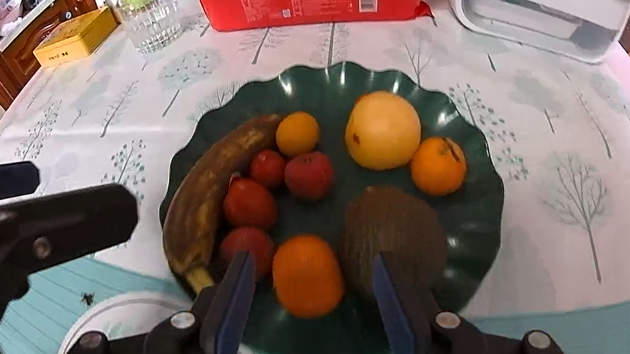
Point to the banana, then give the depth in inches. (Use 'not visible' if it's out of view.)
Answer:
column 213, row 187, 8.0 in
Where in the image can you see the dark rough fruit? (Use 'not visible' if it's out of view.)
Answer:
column 392, row 229
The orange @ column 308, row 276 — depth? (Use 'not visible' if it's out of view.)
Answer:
As far as I can tell, the orange @ column 308, row 276 is 6.3 in from the camera.
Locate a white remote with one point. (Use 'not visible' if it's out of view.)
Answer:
not visible
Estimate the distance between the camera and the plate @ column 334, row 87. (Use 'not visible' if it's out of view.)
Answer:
The plate @ column 334, row 87 sits 10.8 in from the camera.
